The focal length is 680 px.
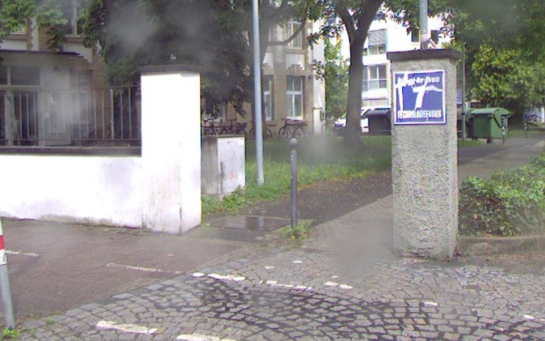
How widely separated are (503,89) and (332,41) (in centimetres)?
1397

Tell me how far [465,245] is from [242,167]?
593cm

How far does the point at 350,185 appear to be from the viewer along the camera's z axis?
1116cm

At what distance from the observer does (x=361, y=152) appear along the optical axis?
16.2 metres

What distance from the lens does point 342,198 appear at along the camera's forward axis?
9887 mm

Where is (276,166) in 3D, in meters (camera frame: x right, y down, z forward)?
(0.06, -0.07, 12.73)

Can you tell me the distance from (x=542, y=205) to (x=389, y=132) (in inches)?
76.2

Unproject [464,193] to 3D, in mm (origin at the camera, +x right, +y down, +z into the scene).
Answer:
(1947, 217, 7159)

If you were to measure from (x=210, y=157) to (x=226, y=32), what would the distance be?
793 centimetres

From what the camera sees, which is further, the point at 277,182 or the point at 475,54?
the point at 475,54

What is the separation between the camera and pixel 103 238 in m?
8.01

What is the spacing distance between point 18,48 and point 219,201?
18.7 metres

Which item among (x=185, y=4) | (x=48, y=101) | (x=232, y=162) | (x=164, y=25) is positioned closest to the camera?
(x=232, y=162)

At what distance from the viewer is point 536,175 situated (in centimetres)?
814

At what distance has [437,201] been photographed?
6.70 metres

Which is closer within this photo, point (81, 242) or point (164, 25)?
point (81, 242)

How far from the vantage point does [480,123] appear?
2935 centimetres

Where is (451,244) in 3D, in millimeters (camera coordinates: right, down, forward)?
(1712, 676, 6796)

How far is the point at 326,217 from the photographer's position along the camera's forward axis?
320 inches

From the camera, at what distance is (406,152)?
22.2 ft

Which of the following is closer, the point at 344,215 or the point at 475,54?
the point at 344,215

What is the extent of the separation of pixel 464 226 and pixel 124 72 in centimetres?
1231

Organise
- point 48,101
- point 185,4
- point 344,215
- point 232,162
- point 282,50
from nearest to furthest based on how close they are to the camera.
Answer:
point 344,215 → point 232,162 → point 185,4 → point 48,101 → point 282,50
